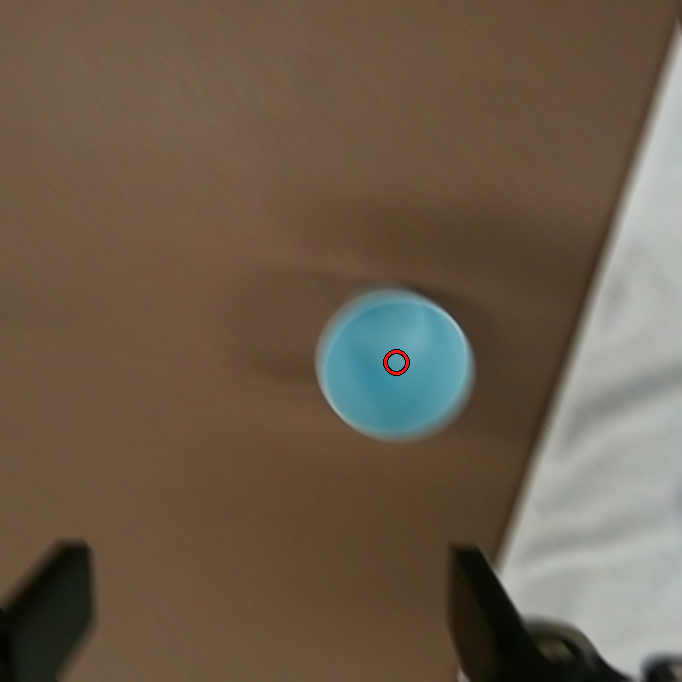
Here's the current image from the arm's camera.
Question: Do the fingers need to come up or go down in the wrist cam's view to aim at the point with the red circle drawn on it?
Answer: Go up.

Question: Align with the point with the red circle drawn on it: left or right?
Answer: For the point with the red circle drawn on it, it's right.

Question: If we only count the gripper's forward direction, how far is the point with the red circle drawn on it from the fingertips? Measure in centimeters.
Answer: 23.0 centimetres or so.

